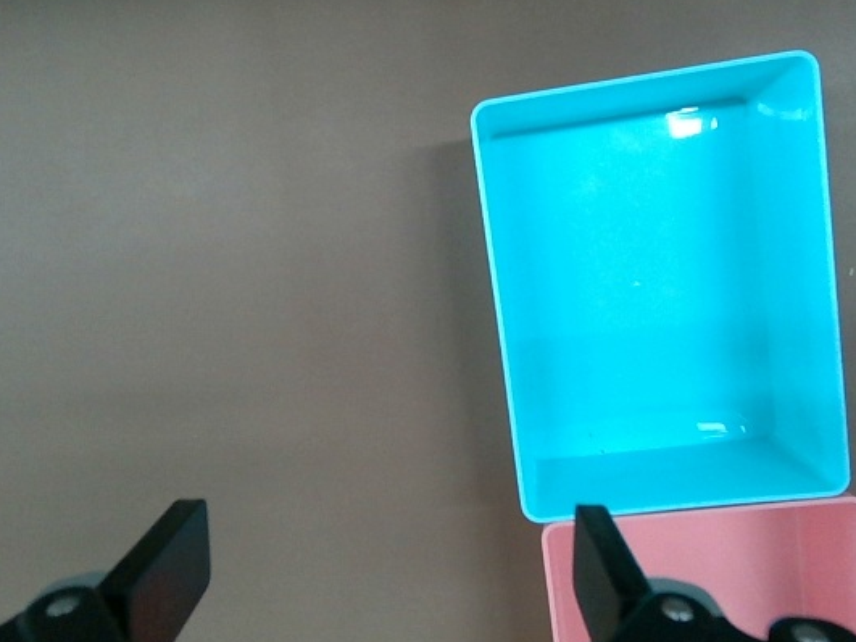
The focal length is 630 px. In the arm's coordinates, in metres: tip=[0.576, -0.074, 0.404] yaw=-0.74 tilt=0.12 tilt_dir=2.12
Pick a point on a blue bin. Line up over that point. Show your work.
Blue bin: pixel (502, 323)
Spot straight below the gripper: (473, 319)
Offset right in the image ≈ 0.026 m
Offset up in the image ≈ 0.010 m
Image right, in the arm's axes = (cos(yaw), sin(yaw)) = (cos(-0.74), sin(-0.74)) = (0.738, -0.674)
Image up, in the arm's axes = (-sin(yaw), cos(yaw)) = (0.674, 0.738)
Move = offset right × image right + offset up × image up = 0.026 × (0.738, -0.674) + 0.010 × (0.674, 0.738) = (0.026, -0.010) m
Target = tip + move = (0.576, -0.074) + (0.026, -0.010) = (0.602, -0.084) m
Distance to move = √(0.026² + (-0.010)²) = 0.028 m
Lined up before the move (within 0.02 m)? 0.028 ≥ 0.02, so no
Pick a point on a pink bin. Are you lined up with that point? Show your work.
Pink bin: pixel (563, 612)
Spot straight below the gripper: (473, 319)
Offset right in the image ≈ 0.077 m
Offset up in the image ≈ -0.246 m
Image right, in the arm's axes = (cos(yaw), sin(yaw)) = (cos(-0.74), sin(-0.74)) = (0.738, -0.674)
Image up, in the arm's axes = (-sin(yaw), cos(yaw)) = (0.674, 0.738)
Move = offset right × image right + offset up × image up = 0.077 × (0.738, -0.674) + (-0.246) × (0.674, 0.738) = (-0.109, -0.233) m
Target = tip + move = (0.576, -0.074) + (-0.109, -0.233) = (0.467, -0.307) m
Distance to move = √((-0.109)² + (-0.233)²) = 0.257 m
Lined up (within 0.02 m)? 0.257 ≥ 0.02, so no
